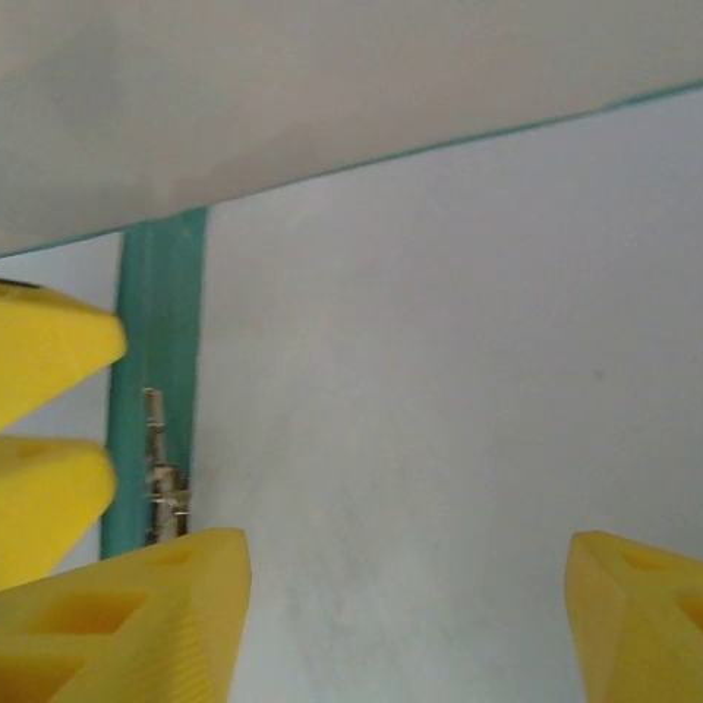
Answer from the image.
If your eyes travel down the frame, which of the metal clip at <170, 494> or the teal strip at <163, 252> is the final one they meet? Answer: the metal clip
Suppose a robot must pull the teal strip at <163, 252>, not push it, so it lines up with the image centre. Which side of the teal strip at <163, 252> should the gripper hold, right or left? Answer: right
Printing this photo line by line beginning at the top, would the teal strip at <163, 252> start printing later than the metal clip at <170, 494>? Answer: no
